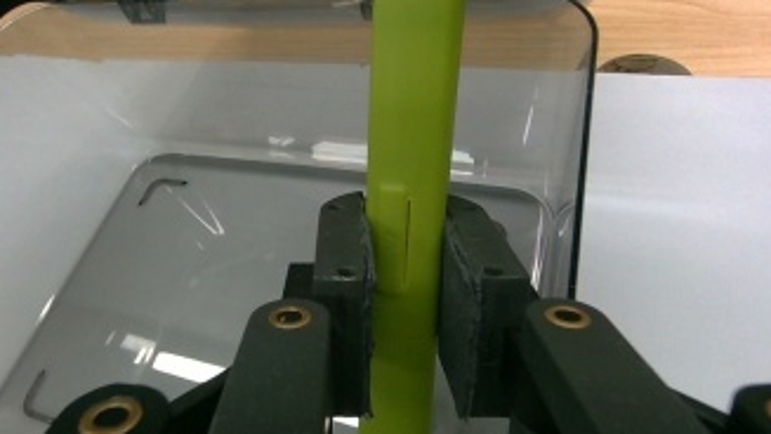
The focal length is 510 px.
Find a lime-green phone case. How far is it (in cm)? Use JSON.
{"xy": [409, 159], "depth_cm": 8.5}
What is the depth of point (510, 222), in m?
0.216
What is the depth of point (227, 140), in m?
0.287
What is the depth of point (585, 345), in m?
0.063
